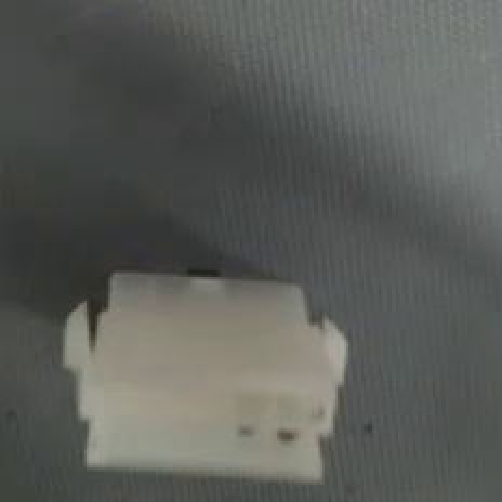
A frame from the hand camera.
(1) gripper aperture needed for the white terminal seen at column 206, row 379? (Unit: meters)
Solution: 0.03 meters
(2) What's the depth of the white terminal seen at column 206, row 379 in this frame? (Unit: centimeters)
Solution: 13 centimeters
